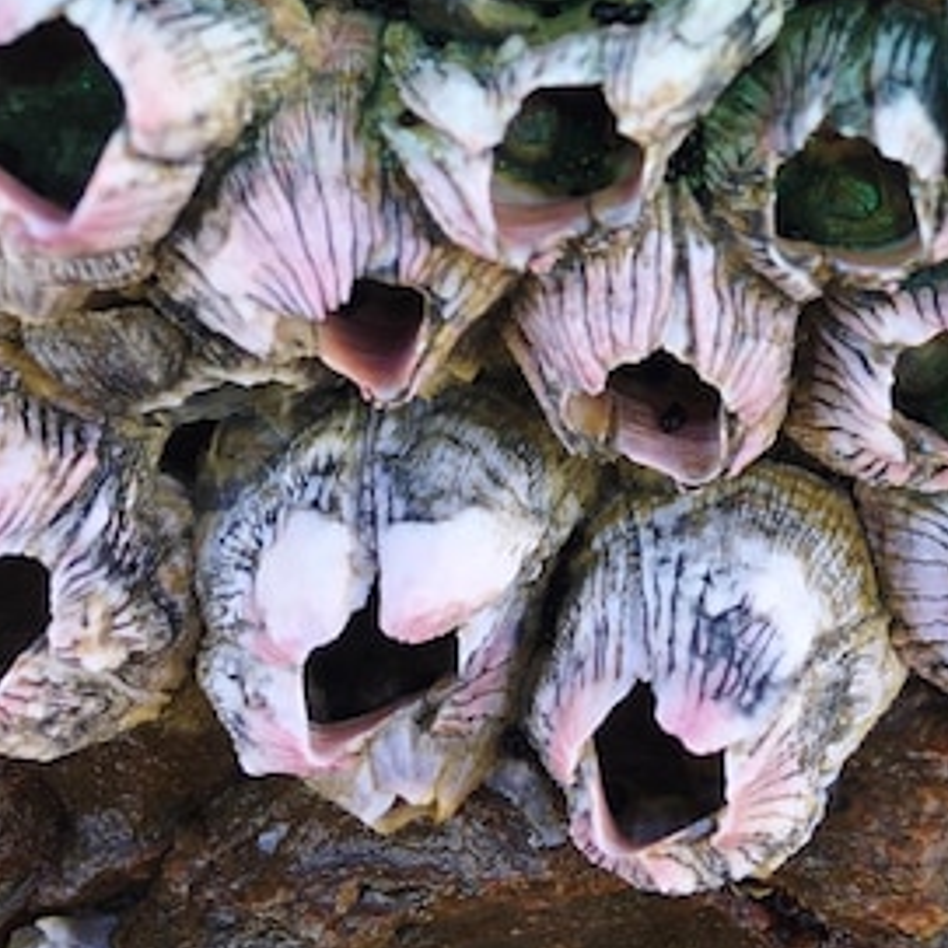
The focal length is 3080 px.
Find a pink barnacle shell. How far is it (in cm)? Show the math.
Position in the image: (327, 243)
Opposite edges: (320, 26), (379, 400)
Span in pixels = sqrt((379 - 320)^2 + (400 - 26)^2) = 379 px
Real span ≈ 2.4 cm
Distance from the camera = focal length * real span / span in pixels = 3080 * 2.4 / 379 = 19.5 cm
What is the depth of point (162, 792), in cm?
23.2
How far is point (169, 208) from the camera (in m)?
0.188
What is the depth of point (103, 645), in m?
0.211
